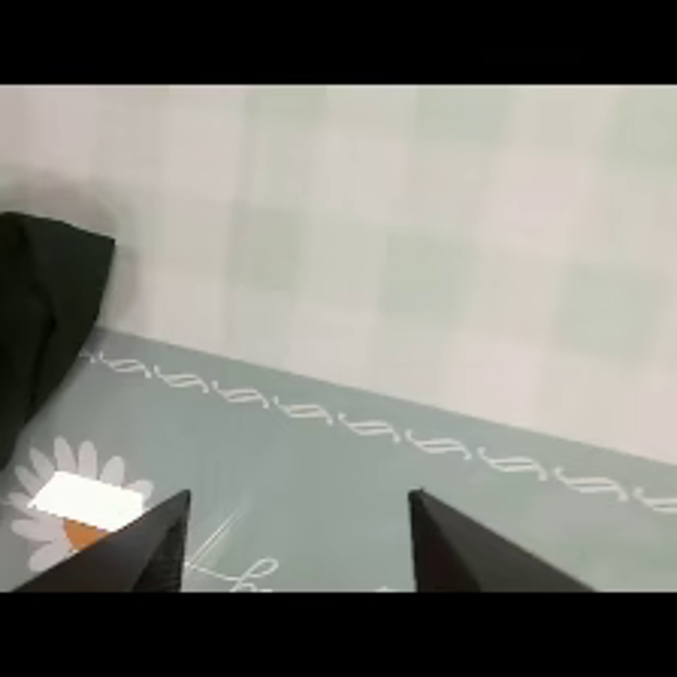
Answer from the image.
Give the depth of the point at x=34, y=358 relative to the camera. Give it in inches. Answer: I'd estimate 15.8 in.
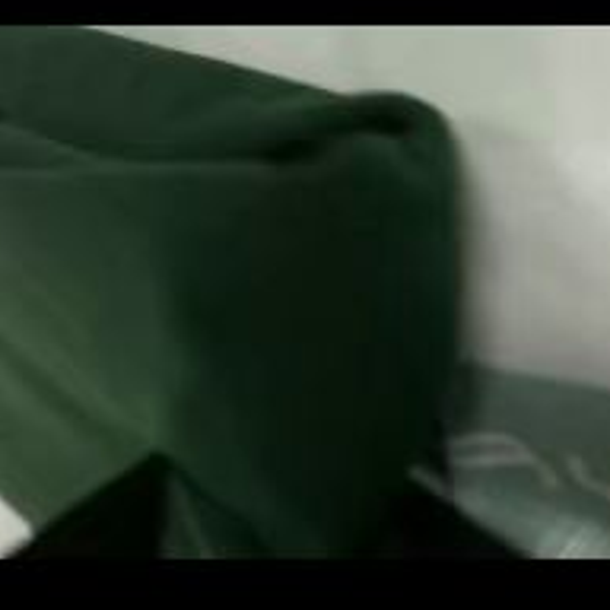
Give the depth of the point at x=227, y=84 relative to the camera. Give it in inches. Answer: I'd estimate 5.8 in.
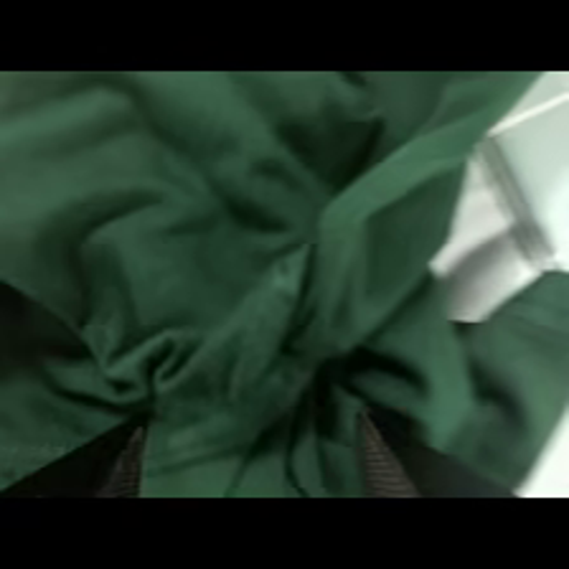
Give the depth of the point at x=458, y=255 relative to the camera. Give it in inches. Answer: I'd estimate 8.5 in.
